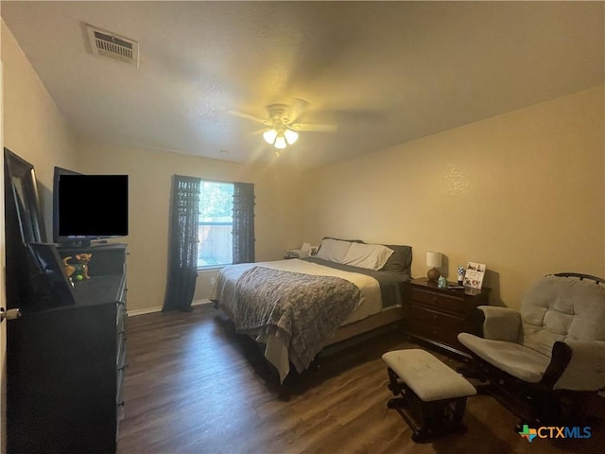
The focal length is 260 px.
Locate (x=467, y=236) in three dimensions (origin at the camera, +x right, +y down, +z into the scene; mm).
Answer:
(1878, 113, 2910)

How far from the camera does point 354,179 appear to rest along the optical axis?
4.34m

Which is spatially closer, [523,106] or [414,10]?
[414,10]

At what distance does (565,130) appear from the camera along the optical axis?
224 centimetres

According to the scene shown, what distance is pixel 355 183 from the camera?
4.32 meters

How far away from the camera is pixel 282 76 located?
1902 millimetres

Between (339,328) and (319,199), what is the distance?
2.99 m

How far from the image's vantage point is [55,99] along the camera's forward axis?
2.28 m

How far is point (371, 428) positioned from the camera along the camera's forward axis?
5.65 ft

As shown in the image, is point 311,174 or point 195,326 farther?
point 311,174

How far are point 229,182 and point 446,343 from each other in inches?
155

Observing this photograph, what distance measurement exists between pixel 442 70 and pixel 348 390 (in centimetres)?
258

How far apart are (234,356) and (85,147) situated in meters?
3.34

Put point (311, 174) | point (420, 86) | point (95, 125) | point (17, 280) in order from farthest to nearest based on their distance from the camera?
point (311, 174)
point (95, 125)
point (420, 86)
point (17, 280)

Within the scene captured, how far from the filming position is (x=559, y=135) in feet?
7.46

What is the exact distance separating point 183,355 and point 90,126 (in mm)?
2764

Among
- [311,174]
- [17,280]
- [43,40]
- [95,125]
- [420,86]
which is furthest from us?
[311,174]

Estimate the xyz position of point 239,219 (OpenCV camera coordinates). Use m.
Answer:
(-1.13, -0.13, 4.60)

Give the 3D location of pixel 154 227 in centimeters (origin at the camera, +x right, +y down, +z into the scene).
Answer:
(-226, 1, 391)

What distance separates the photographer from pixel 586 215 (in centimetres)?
215

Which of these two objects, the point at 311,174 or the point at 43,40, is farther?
the point at 311,174

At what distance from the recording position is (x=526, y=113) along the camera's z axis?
2451mm

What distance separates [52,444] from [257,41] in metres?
2.39
